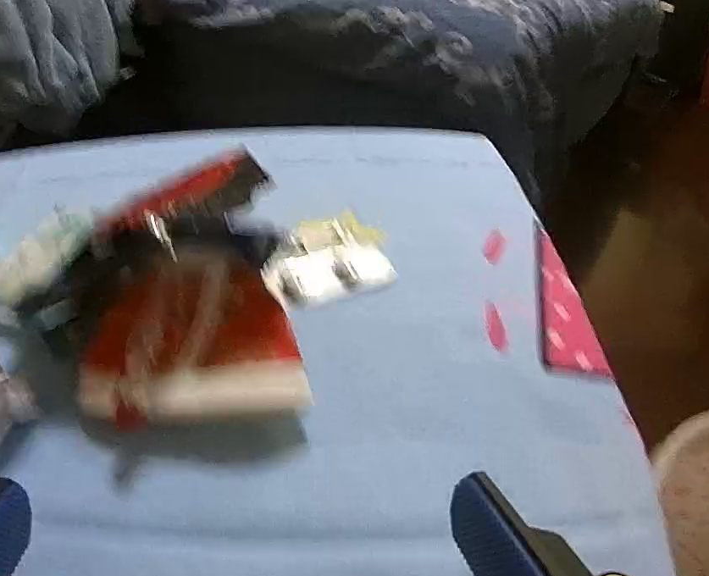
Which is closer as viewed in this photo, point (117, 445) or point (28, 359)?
point (117, 445)

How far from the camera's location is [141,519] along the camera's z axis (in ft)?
0.531

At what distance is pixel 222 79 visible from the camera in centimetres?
74.9

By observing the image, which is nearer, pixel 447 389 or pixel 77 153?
pixel 447 389

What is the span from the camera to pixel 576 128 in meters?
1.087

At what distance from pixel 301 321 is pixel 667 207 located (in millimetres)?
1531

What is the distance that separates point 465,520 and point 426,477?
0.080 metres

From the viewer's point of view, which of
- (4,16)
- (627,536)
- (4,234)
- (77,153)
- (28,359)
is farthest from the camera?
(4,16)

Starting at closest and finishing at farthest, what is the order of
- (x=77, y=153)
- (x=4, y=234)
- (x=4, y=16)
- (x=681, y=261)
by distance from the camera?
(x=4, y=234)
(x=77, y=153)
(x=4, y=16)
(x=681, y=261)

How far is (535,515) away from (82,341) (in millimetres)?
204

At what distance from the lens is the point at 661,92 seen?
2244 millimetres

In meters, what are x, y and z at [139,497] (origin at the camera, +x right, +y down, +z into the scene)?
(-0.077, 0.077, 0.168)

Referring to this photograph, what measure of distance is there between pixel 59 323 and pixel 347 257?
0.150 meters

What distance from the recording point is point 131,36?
0.755 m

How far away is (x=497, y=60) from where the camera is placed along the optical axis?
53.3cm

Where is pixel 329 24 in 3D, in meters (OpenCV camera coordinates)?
(-0.018, -0.333, 0.601)

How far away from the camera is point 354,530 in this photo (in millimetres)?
166

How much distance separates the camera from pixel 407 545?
0.163 m

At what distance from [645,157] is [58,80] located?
1776 mm

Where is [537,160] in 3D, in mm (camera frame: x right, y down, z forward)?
(249, -170, 653)

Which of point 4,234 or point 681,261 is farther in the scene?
point 681,261

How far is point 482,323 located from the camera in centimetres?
24.7
